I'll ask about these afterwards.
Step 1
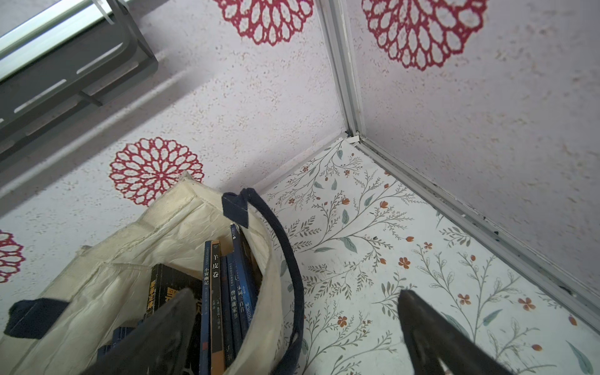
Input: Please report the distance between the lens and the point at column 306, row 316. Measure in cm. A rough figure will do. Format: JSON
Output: {"value_cm": 34}
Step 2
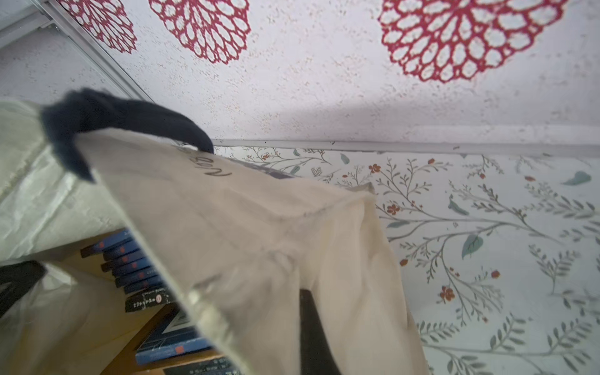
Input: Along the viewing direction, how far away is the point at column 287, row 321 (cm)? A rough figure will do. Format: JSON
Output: {"value_cm": 7}
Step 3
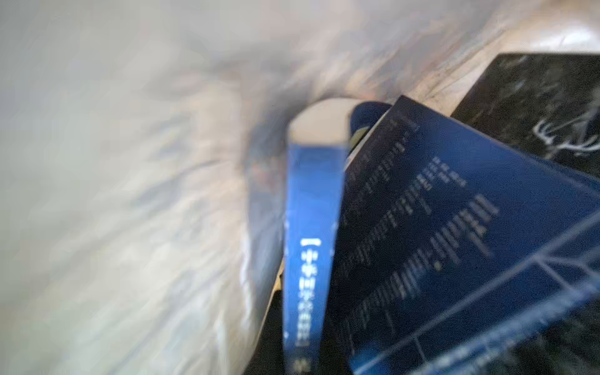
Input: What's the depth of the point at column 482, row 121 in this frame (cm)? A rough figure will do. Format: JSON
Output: {"value_cm": 14}
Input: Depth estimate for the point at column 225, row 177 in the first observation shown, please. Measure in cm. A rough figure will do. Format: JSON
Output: {"value_cm": 53}
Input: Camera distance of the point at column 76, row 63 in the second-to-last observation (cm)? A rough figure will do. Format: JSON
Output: {"value_cm": 50}
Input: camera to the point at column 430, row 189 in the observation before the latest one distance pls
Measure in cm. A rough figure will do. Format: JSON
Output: {"value_cm": 29}
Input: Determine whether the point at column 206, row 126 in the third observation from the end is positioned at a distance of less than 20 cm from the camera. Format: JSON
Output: {"value": false}
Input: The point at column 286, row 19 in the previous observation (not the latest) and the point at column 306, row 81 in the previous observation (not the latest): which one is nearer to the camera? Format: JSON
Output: {"value": "point at column 286, row 19 in the previous observation (not the latest)"}
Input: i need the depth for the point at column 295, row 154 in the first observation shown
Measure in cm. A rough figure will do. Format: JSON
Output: {"value_cm": 59}
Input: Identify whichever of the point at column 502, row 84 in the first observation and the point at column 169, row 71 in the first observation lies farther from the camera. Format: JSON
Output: {"value": "point at column 169, row 71 in the first observation"}
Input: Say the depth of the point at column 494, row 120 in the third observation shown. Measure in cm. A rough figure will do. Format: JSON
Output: {"value_cm": 14}
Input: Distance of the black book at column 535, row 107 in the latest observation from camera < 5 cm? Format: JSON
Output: {"value": false}
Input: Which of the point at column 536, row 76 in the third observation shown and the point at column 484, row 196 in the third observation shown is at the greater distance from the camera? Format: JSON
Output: {"value": "point at column 536, row 76 in the third observation shown"}
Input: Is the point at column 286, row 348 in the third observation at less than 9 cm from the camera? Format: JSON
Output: {"value": true}
